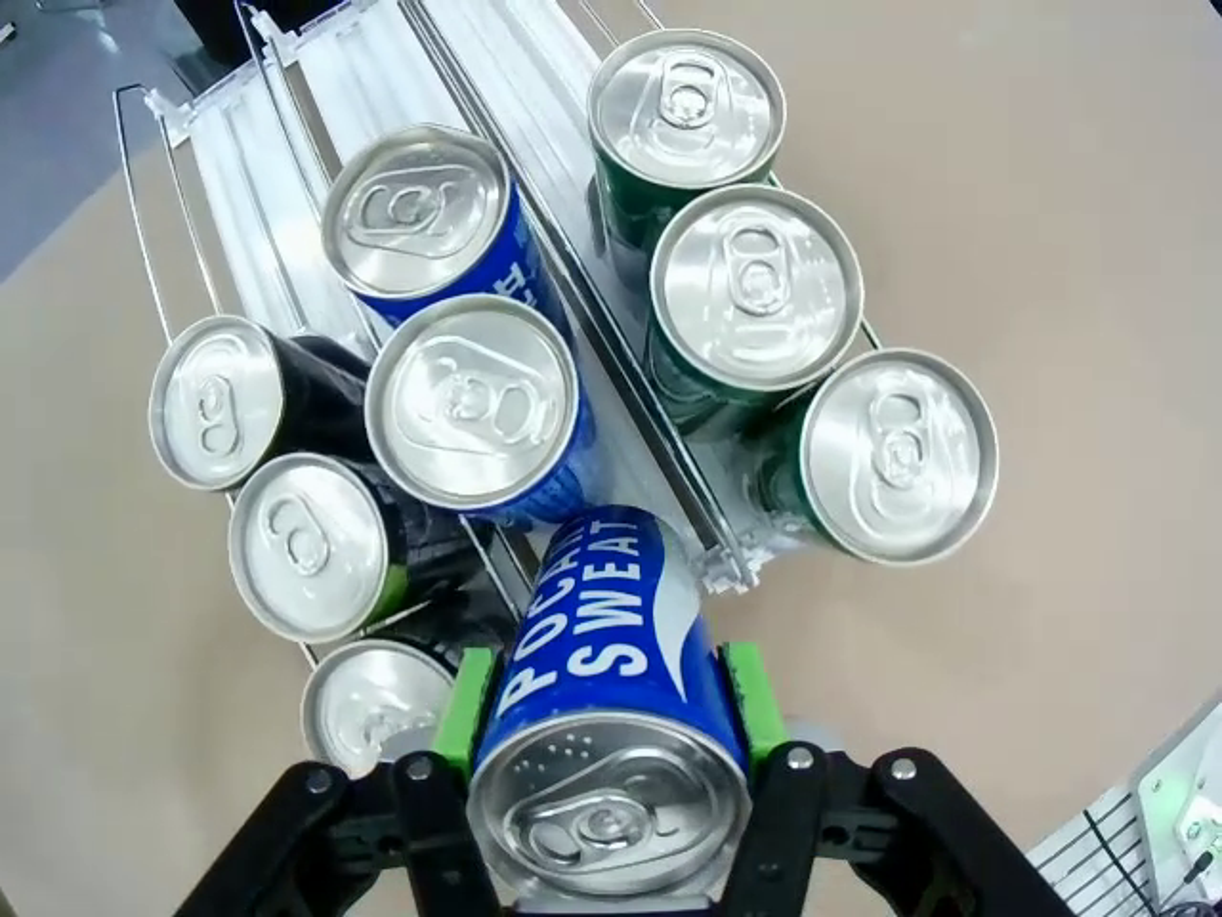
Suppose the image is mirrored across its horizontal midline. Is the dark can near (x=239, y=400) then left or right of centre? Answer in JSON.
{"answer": "left"}
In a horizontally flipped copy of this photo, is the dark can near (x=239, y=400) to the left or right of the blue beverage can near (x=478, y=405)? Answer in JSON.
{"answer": "right"}
